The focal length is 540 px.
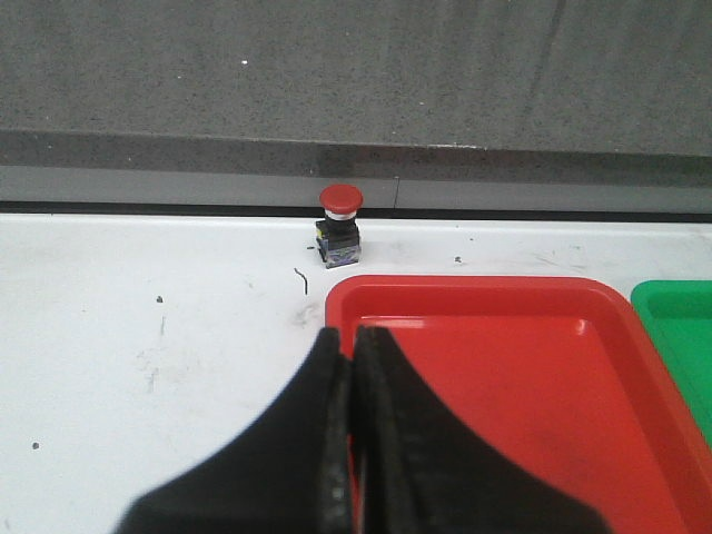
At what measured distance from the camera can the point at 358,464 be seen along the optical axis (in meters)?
0.096

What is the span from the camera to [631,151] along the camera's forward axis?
0.533m

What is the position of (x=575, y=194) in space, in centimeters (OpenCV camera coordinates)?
(23.2, -5.1, 58.1)

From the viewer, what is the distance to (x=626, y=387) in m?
0.436

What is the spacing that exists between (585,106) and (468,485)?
0.604 metres

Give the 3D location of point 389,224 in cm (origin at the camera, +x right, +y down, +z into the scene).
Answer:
(3.5, -1.9, 57.7)

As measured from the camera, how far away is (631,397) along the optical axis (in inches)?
16.92

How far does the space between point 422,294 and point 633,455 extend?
195 millimetres

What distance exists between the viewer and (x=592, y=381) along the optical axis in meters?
0.444

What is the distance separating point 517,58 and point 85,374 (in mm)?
578

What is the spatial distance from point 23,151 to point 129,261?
137 millimetres

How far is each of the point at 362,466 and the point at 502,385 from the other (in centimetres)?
36.9

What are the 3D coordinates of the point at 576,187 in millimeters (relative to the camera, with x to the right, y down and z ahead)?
(229, -57, 571)

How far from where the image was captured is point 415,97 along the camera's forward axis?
582mm

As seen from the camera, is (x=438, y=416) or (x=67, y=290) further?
(x=67, y=290)

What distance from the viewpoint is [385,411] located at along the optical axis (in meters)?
0.084

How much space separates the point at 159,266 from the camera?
1.664ft

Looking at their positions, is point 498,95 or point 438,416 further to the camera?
point 498,95

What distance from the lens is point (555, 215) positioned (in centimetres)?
60.3

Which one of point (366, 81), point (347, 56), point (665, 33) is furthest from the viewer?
point (665, 33)

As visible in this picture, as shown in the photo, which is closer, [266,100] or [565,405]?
[565,405]

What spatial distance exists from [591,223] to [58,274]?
0.537 metres

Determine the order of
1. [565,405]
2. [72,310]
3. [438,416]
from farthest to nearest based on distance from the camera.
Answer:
[72,310], [565,405], [438,416]
